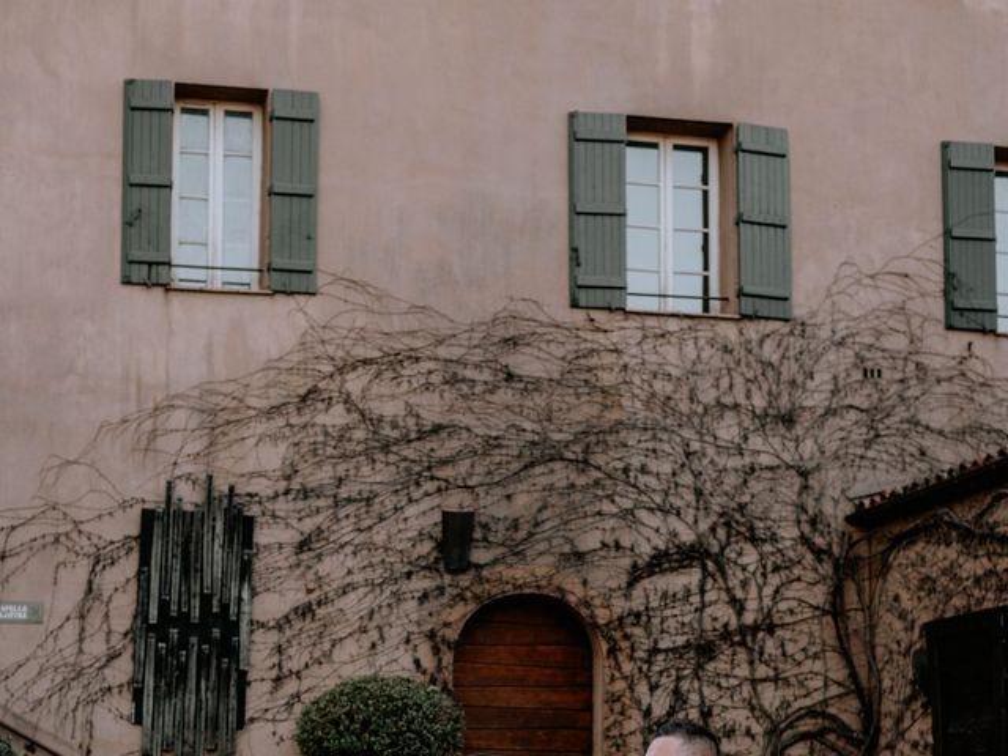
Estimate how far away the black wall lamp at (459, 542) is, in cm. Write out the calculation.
Edge pixels: (458, 511), (454, 574)
True size: about 40.9 cm
Apparent size = sqrt((458 - 454)^2 + (574 - 511)^2) = 63 px
Focal length: about 2260 px
Depth = focal length * true size / apparent size = 2260 * 40.9 / 63 = 1467.2 cm
